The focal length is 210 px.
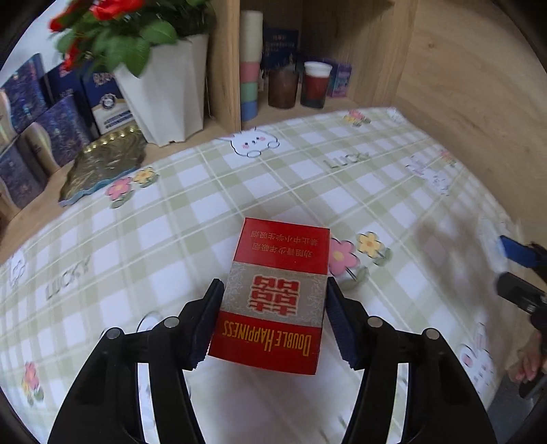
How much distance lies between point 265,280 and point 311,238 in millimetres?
37

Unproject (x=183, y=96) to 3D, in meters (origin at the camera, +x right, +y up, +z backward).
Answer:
(-0.140, 0.208, -0.266)

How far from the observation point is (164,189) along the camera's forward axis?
22.8cm

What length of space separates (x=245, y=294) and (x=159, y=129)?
1.087 feet

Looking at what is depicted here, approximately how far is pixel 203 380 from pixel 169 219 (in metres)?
0.159

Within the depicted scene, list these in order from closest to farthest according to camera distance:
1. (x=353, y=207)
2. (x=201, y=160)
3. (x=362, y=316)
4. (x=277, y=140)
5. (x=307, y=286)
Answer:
(x=362, y=316)
(x=307, y=286)
(x=353, y=207)
(x=201, y=160)
(x=277, y=140)

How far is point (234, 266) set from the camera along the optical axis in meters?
0.115

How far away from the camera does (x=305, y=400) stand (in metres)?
0.115

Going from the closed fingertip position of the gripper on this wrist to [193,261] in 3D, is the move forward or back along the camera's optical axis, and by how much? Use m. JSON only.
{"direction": "forward", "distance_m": 0.047}

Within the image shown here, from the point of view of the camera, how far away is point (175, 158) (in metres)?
0.263

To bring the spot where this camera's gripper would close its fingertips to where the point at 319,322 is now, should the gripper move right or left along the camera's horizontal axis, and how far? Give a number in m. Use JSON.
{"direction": "right", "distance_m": 0.024}

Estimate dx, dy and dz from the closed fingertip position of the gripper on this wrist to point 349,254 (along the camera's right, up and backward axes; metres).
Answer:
(0.074, 0.008, -0.060)

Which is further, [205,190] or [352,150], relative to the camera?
[352,150]

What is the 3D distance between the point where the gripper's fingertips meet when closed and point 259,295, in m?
0.029

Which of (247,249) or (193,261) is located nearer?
(247,249)

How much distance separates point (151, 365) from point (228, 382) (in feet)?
0.337

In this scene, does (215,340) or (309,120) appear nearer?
(215,340)

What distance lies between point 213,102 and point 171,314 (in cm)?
37.1

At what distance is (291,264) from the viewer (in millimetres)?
112

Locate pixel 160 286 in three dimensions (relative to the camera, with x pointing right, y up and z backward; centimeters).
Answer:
(-9.8, -5.2, -16.1)

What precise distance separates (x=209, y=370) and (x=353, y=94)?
0.701 metres

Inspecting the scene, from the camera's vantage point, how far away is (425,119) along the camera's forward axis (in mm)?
440

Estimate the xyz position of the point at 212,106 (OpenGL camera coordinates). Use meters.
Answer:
(-0.117, 0.238, -0.354)

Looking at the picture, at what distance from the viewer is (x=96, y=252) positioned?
17.1cm

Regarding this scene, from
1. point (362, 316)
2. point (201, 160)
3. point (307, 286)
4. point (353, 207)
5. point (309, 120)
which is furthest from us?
point (309, 120)

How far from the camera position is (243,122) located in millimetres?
382

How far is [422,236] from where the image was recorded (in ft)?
0.686
